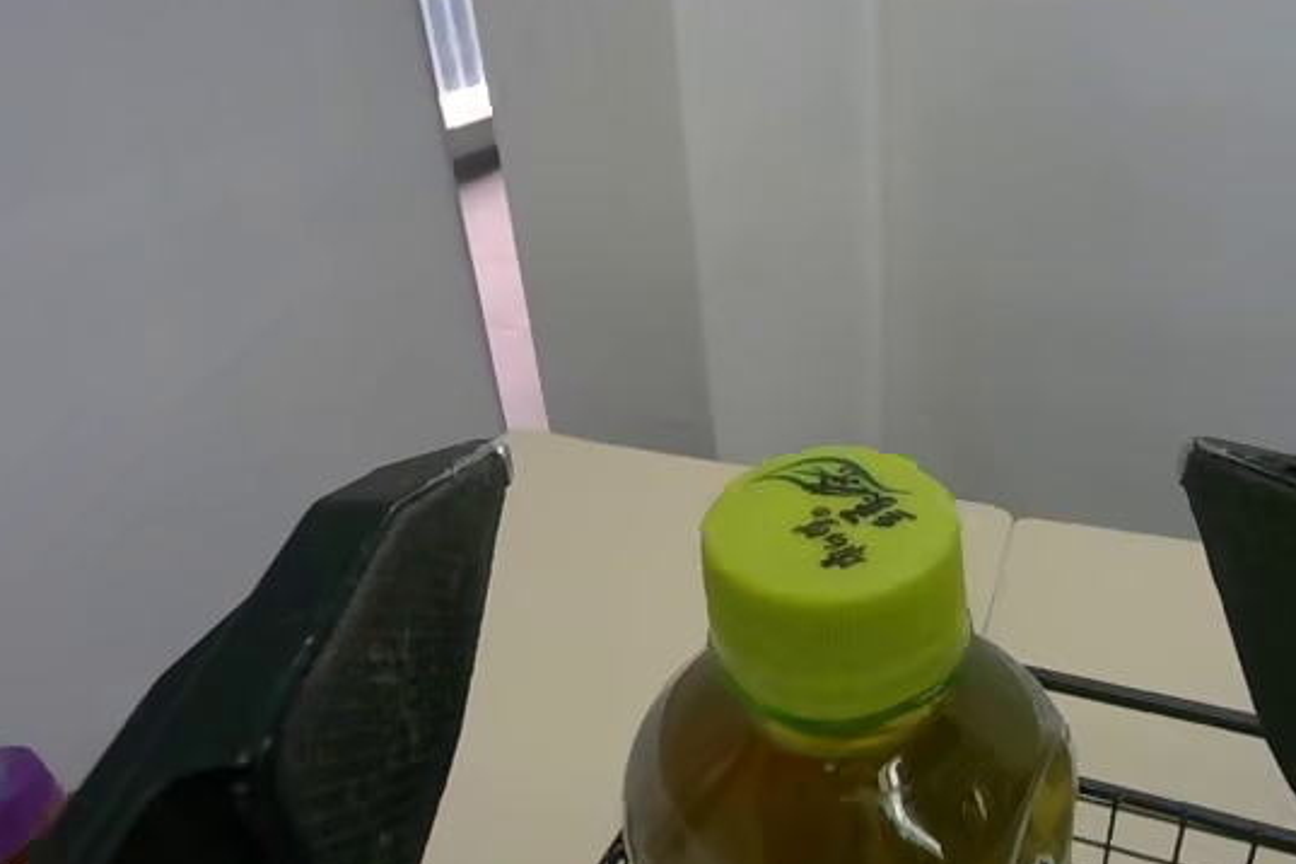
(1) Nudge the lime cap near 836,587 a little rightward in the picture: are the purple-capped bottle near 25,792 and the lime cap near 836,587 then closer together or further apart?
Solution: further apart
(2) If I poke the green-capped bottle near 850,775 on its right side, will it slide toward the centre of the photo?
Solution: yes
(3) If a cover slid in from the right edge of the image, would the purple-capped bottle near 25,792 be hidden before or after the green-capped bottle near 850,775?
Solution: after
